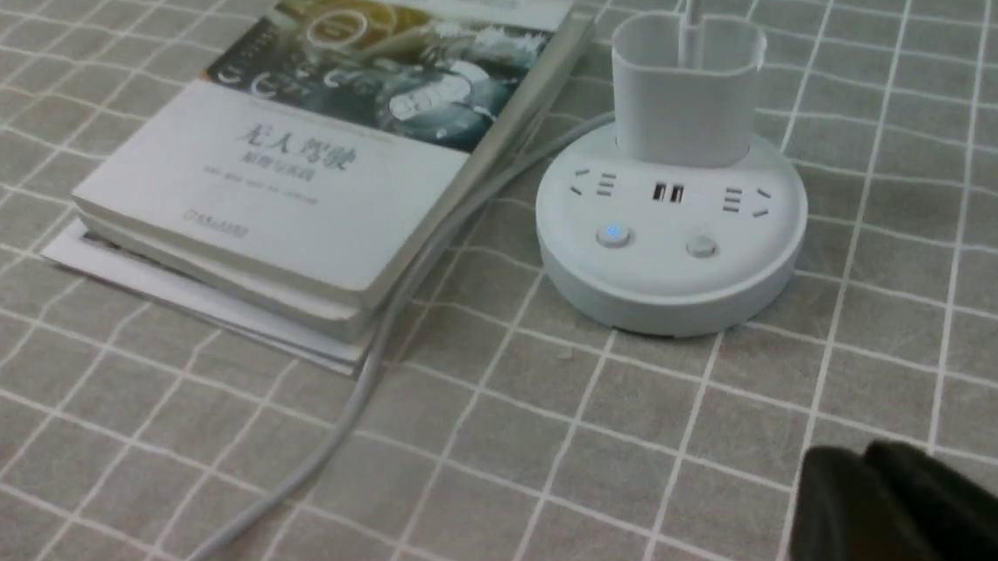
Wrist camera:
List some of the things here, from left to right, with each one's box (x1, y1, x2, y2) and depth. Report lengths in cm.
1. book: [41, 220, 373, 375], 42.1 cm
2. round white power strip: [536, 124, 808, 337], 36.5 cm
3. white power adapter: [536, 12, 808, 337], 37.4 cm

